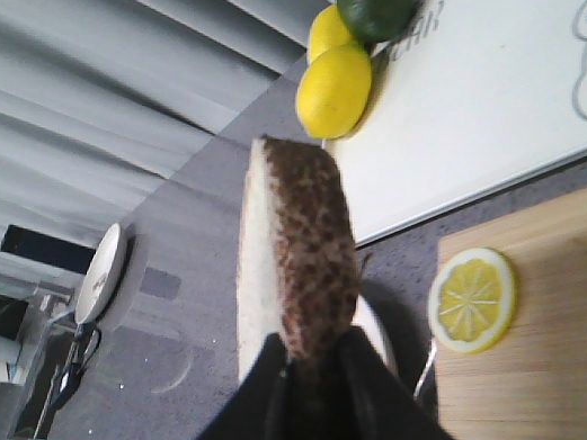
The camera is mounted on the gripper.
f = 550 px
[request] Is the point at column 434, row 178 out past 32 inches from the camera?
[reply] Nope
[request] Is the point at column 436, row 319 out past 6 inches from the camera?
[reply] Yep
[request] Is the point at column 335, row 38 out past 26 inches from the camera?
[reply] Nope
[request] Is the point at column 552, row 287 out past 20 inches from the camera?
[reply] Nope
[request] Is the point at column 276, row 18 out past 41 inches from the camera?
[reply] Nope
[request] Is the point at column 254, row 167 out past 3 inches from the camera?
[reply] Yep
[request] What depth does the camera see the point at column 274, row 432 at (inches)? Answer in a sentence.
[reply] The z-distance from the camera to the point at column 274, row 432 is 3.0 inches.
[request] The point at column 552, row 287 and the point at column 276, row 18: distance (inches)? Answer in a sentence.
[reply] The straight-line distance between the point at column 552, row 287 and the point at column 276, row 18 is 20.6 inches.
